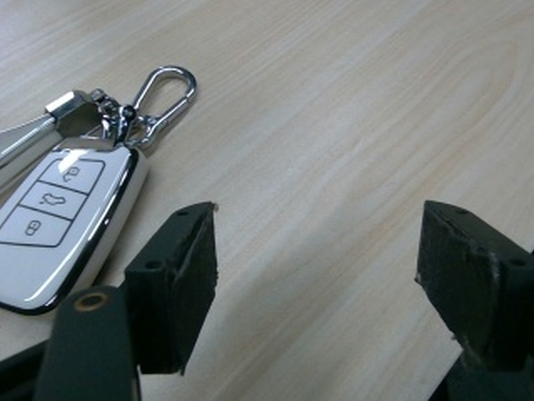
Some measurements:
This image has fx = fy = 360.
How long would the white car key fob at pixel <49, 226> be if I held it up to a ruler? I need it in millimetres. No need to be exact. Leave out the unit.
60
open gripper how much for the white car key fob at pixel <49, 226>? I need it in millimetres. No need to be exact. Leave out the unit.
39
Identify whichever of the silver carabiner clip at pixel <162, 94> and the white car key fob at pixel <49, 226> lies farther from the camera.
silver carabiner clip
